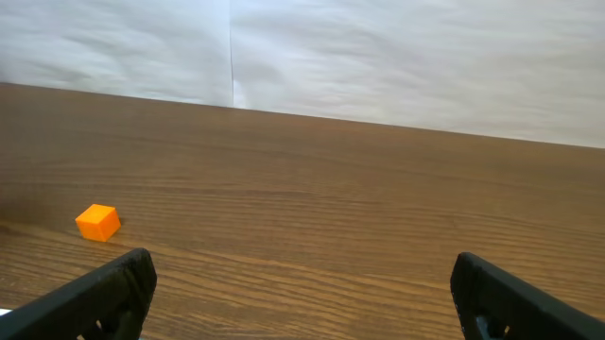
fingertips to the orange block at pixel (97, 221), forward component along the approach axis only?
around 150 millimeters

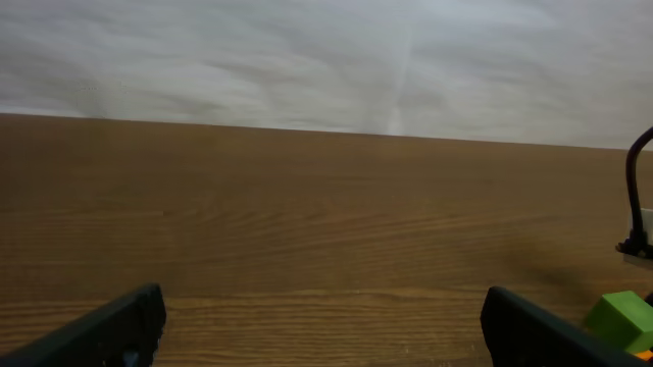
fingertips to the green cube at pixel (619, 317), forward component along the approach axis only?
around 129 millimeters

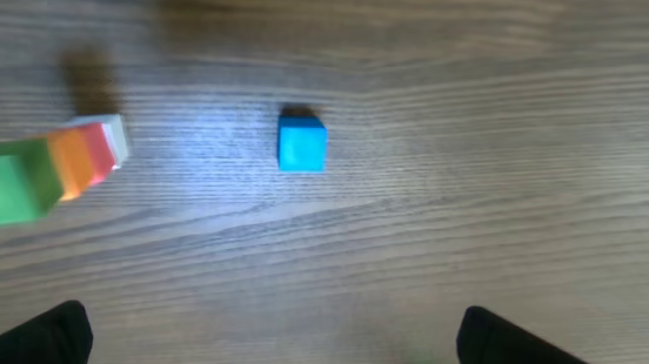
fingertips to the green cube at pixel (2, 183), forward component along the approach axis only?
around 46 millimeters

